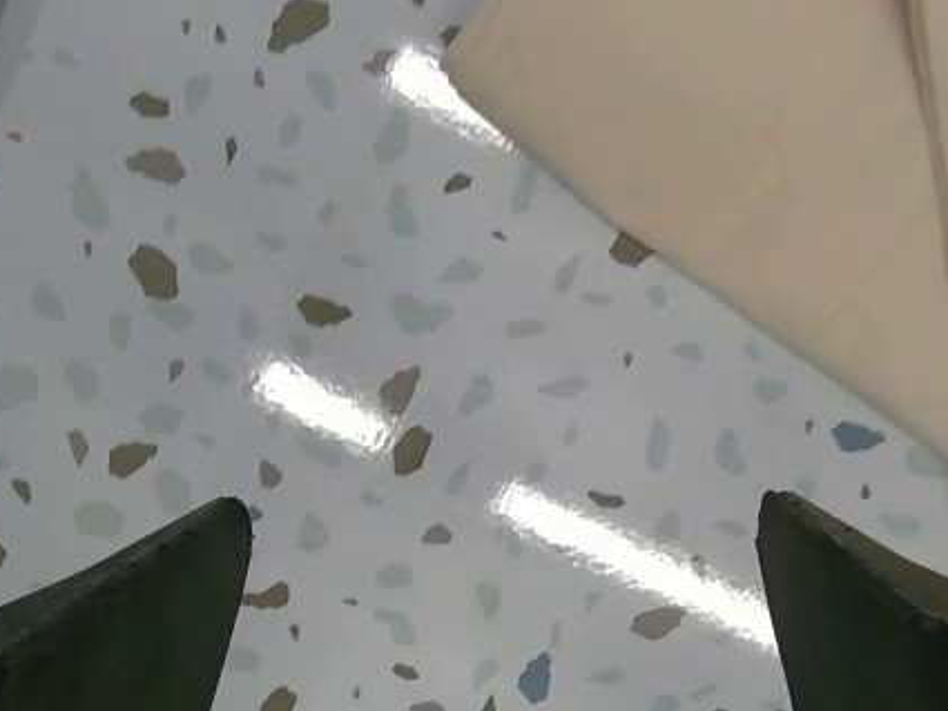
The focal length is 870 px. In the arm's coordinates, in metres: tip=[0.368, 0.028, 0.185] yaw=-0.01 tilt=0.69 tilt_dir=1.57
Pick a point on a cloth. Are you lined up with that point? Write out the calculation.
Cloth: at (906, 79)
Spot straight below the gripper: (525, 360)
Error right in the image ≈ 0.133 m
Error up in the image ≈ 0.101 m
Image right, in the arm's axes = (cos(yaw), sin(yaw)) = (cos(-0.01), sin(-0.01)) = (1.000, -0.010)
Image up, in the arm's axes = (-sin(yaw), cos(yaw)) = (0.010, 1.000)
Move = error right * image right + error up * image up = 0.133 * (1.000, -0.010) + 0.101 * (0.010, 1.000) = (0.134, 0.100) m
Target = tip + move = (0.368, 0.028) + (0.134, 0.100) = (0.502, 0.128) m
Length of the move = sqrt(0.134^2 + 0.100^2) = 0.167 m
Lined up (within 0.02 m)? 0.167 >= 0.02, so no
